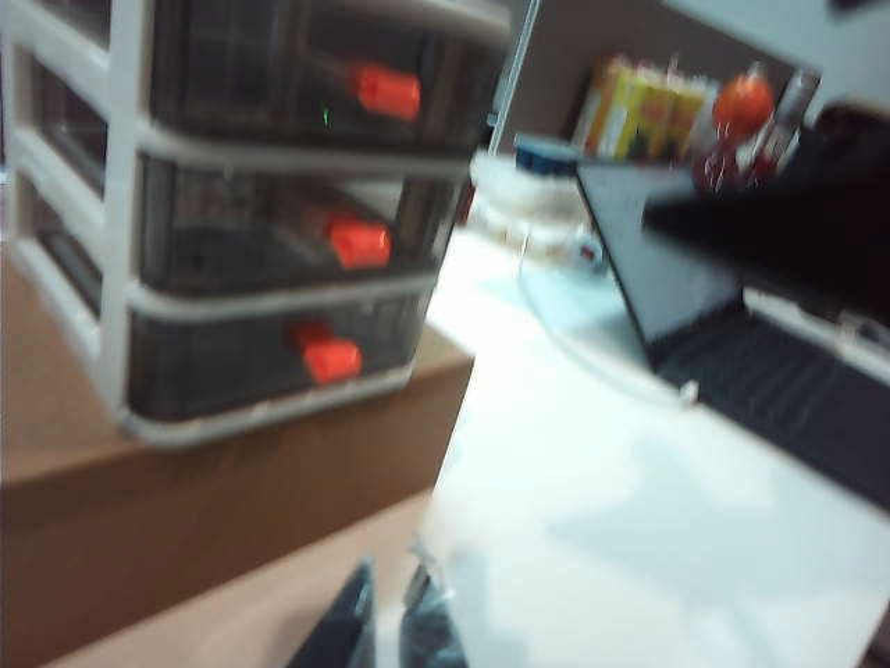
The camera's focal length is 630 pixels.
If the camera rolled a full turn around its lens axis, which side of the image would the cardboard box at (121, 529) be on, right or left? Left
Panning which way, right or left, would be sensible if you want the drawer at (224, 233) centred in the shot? Left
